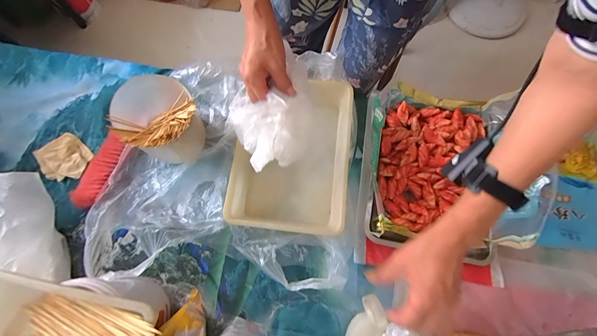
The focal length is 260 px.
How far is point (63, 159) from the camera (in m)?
0.679
